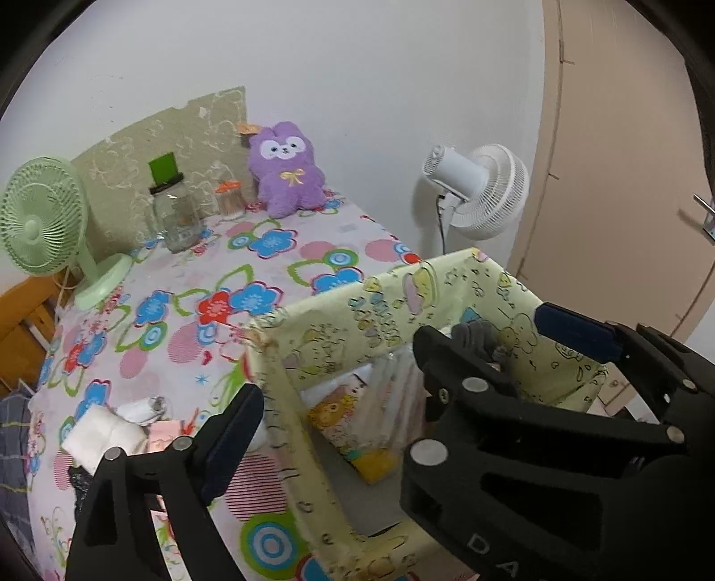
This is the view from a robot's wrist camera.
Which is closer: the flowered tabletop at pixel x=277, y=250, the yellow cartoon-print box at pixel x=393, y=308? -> the yellow cartoon-print box
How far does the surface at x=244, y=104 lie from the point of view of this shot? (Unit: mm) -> 420 millimeters
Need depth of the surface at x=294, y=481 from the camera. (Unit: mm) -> 98 millimeters
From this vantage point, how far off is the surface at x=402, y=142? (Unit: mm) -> 647 millimeters
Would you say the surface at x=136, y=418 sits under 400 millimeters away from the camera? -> yes
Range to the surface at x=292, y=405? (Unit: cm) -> 16.6 centimeters
